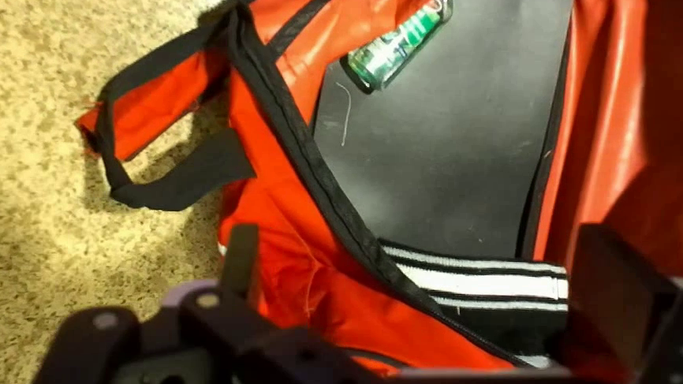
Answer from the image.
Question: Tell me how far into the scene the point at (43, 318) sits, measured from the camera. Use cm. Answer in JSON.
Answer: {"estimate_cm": 39.4}

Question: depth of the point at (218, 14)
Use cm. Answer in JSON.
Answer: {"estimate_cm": 40.6}

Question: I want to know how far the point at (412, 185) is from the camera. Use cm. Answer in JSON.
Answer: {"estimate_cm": 47.4}

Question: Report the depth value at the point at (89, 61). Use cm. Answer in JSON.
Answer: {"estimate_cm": 38.0}

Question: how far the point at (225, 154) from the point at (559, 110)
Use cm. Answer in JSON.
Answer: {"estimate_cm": 30.7}

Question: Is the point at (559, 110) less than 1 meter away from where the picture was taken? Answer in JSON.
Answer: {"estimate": true}

